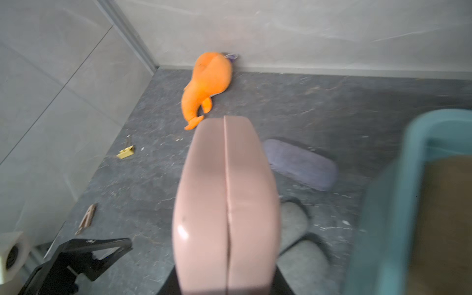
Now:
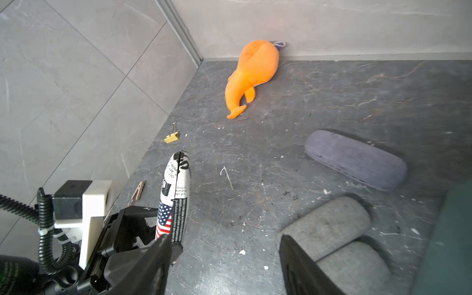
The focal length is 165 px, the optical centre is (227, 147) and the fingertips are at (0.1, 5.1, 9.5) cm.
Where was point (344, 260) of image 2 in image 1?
[293, 258]
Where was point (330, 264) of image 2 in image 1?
[282, 262]
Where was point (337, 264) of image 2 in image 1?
[288, 263]
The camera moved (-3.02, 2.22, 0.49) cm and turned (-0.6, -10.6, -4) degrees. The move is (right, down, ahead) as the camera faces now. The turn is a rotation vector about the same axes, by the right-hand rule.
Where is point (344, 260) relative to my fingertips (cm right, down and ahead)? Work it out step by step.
Same point in image 1: (293, 258)
Lens distortion: small
With the camera's turn undone = (293, 258) rotated by (0.6, 10.6, 4) degrees = (322, 272)
Shift in x = 322 − 344 = -22 px
Pixels from centre = 322 − 227 = 95 px
Depth = (focal length × move right − pixels from centre × move ahead) / shift = (165 × (-3.02) − 95 × 0.49) / (-22) = (-498.3 − 46.55) / (-22) = -544.85 / (-22) = 24.8 cm
Right of the camera ≈ 17.7 cm
Down from the camera ≈ 15.9 cm
From the fingertips = (right, down, depth) − fingertips = (17.7, 15.9, 24.8) − (0.1, 5.1, 9.5) = (17.6, 10.8, 15.3) cm
Between the fingers? no
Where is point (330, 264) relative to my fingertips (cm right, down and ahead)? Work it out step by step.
Same point in image 1: (282, 262)
Lens distortion: small
With the camera's turn undone = (282, 262) rotated by (0.6, 10.6, 4) degrees = (309, 273)
Shift in x = 309 − 330 = -21 px
Pixels from centre = 309 − 227 = 82 px
Depth = (focal length × move right − pixels from centre × move ahead) / shift = (165 × (-3.02) − 82 × 0.49) / (-21) = (-498.3 − 40.18) / (-21) = -538.48 / (-21) = 25.6 cm
Right of the camera ≈ 16.1 cm
Down from the camera ≈ 16.9 cm
From the fingertips = (right, down, depth) − fingertips = (16.1, 16.9, 25.6) − (0.1, 5.1, 9.5) = (16.0, 11.8, 16.1) cm
Between the fingers? no
